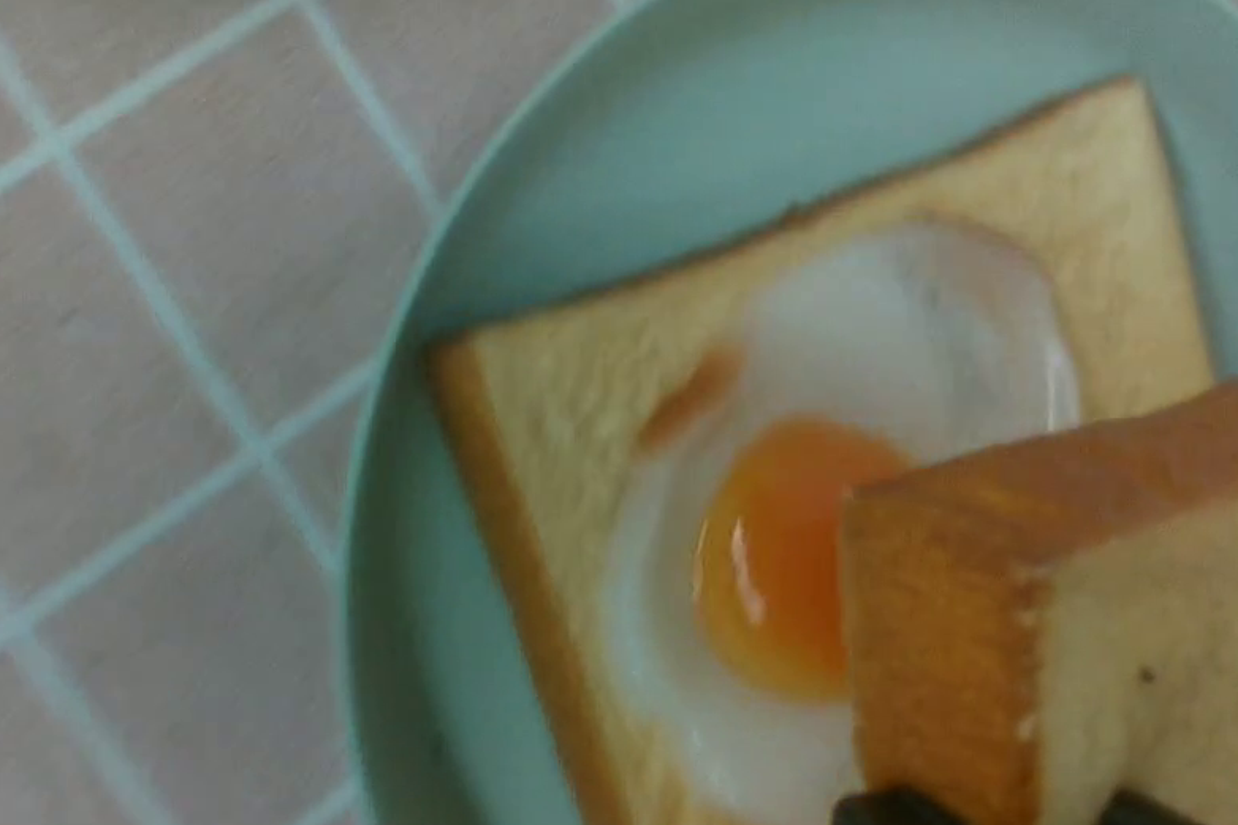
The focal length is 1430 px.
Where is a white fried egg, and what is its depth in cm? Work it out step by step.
Pixel: (892, 363)
Opposite edges: (674, 735), (976, 229)
Apparent size = √((976 − 674)² + (735 − 229)²) = 589 px
Real size ≈ 8.9 cm
Distance from the camera = focal length × real size / apparent size = 1430 × 8.9 / 589 = 21.6 cm
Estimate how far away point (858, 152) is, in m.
0.23
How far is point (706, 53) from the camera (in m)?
0.22
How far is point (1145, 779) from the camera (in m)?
0.11
